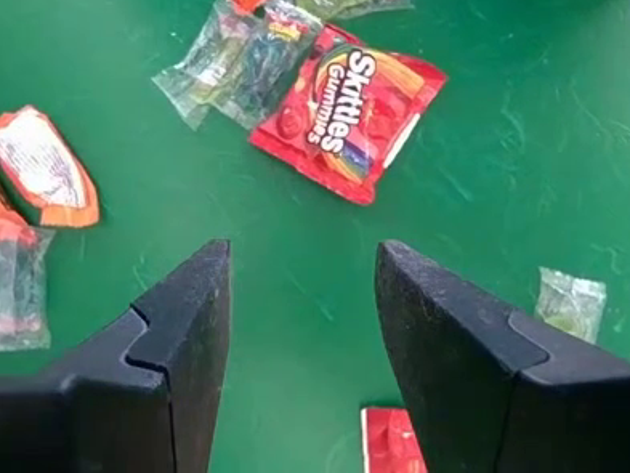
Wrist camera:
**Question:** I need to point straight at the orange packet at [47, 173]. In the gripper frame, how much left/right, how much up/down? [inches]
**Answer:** 5.3 in to the left, then 1.7 in down

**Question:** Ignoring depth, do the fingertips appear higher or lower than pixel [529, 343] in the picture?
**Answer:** higher

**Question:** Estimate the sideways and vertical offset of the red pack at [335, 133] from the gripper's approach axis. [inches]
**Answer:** 1.0 in to the right, then 0.8 in down

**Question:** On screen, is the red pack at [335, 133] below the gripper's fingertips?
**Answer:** no

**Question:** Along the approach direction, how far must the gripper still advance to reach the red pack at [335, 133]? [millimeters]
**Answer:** 180 mm

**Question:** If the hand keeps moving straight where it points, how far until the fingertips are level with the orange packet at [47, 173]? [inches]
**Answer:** 7.1 in

